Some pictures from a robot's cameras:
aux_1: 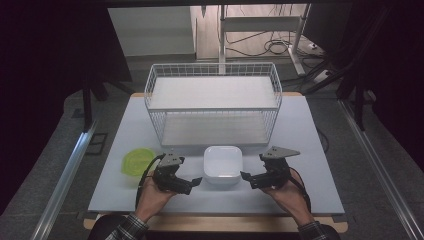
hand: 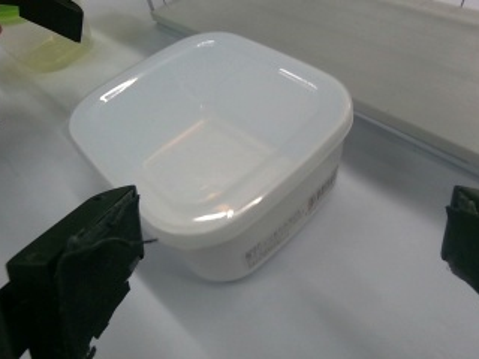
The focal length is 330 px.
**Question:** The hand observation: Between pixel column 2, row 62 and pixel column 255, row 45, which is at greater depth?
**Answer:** pixel column 2, row 62

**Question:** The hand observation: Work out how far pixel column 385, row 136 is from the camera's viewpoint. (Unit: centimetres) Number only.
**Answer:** 21.2

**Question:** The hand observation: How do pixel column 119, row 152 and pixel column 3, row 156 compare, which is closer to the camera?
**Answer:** pixel column 119, row 152

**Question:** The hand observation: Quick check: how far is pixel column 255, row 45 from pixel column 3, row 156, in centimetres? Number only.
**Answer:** 21.7

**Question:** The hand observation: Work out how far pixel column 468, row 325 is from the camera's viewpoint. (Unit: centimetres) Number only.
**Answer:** 14.1

